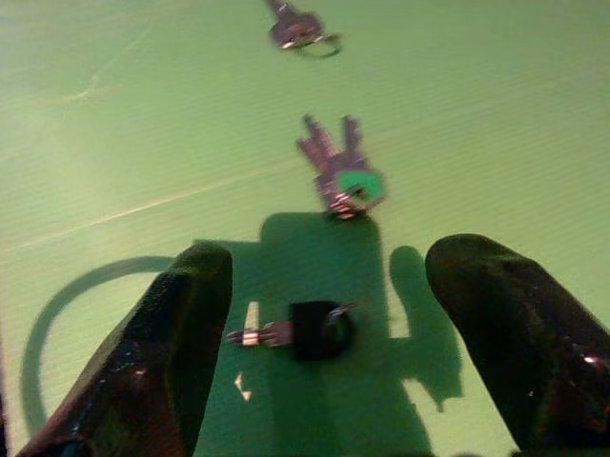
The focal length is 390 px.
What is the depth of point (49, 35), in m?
0.170
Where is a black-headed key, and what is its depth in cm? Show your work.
Pixel: (318, 330)
Opposite edges: (228, 335), (353, 328)
Size in pixels = √((353 - 228)² + (335 - 328)²) = 125 px
Physical size ≈ 4.2 cm
Depth = focal length · physical size / size in pixels = 390 · 4.2 / 125 = 13.1 cm
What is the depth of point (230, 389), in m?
0.120
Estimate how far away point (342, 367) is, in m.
0.126
